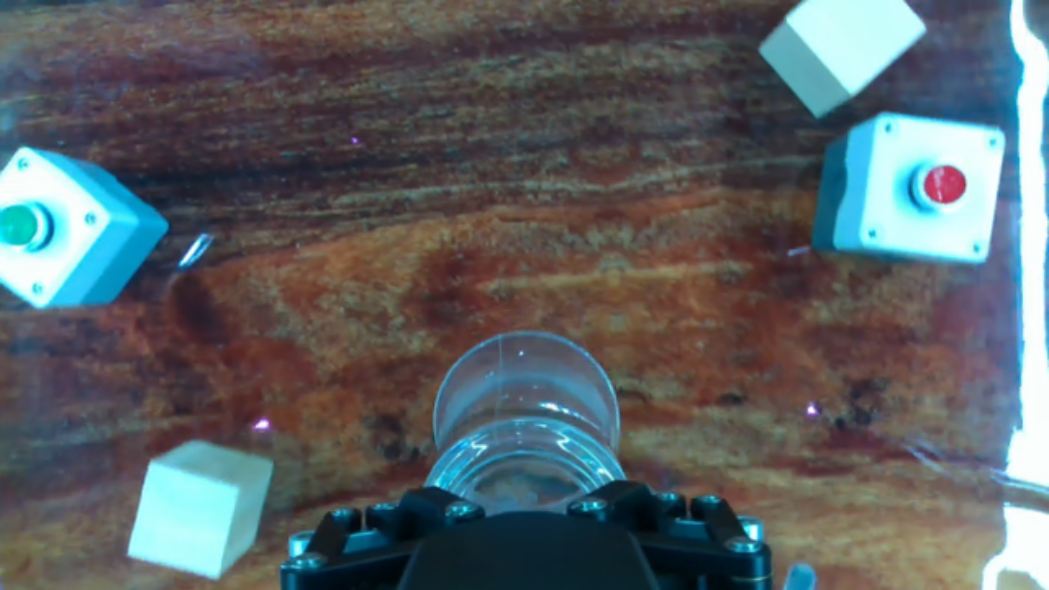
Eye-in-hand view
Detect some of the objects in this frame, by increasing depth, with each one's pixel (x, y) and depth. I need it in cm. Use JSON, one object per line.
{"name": "white cube block", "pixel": [895, 186], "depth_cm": 41.9}
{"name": "white cube block", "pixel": [92, 235], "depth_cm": 43.9}
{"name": "white cube block", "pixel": [826, 51], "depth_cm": 44.0}
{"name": "white cube block", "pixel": [200, 505], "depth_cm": 45.5}

